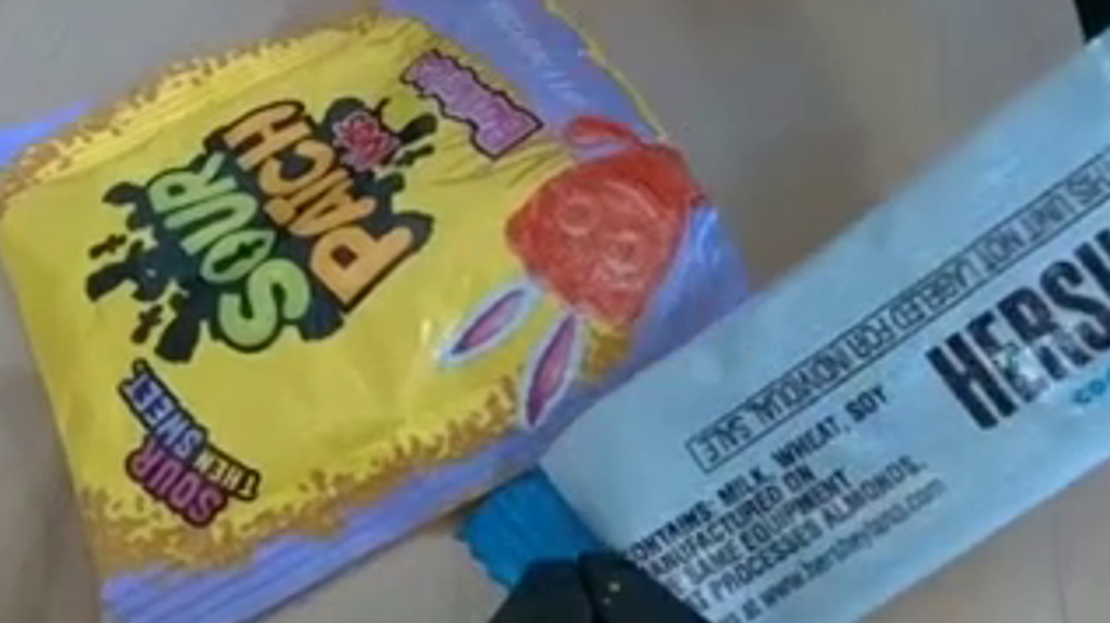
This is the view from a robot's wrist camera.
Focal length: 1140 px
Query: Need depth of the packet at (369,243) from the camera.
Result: Approximately 115 mm
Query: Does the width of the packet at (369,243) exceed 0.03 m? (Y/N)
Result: Y
